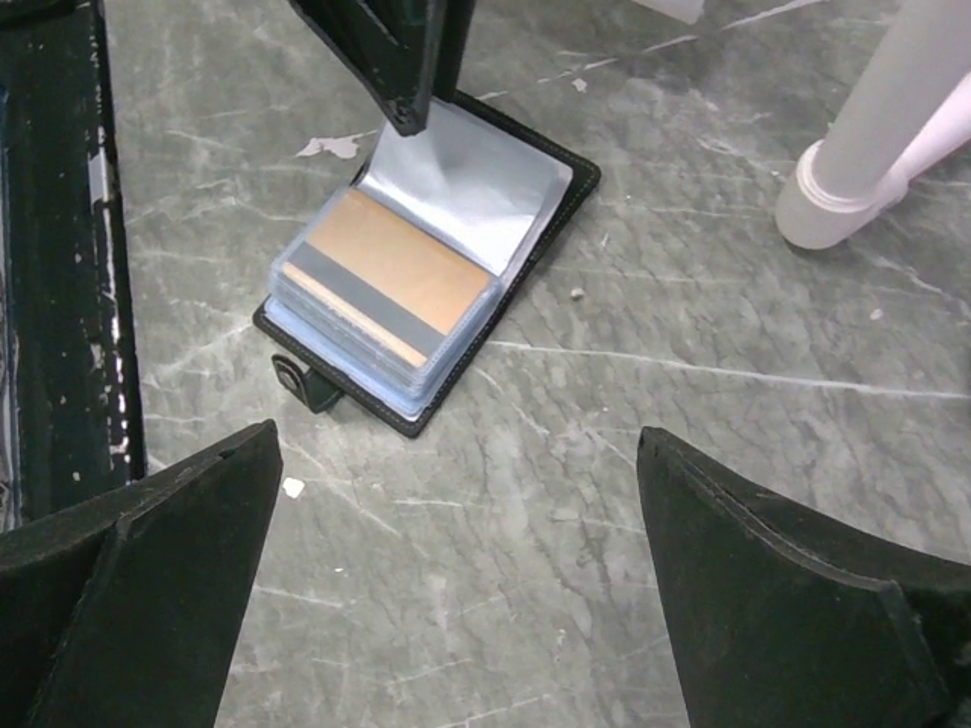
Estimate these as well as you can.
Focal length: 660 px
What is the separation between the fingertips and the black card holder at (317, 382)?
0.180 metres
How far past the fingertips, in the pointing direction, is the gold credit card at (380, 272)?
0.145 metres
Is the gold credit card at (380, 272) positioned to the left or right of the gripper in this frame?
left
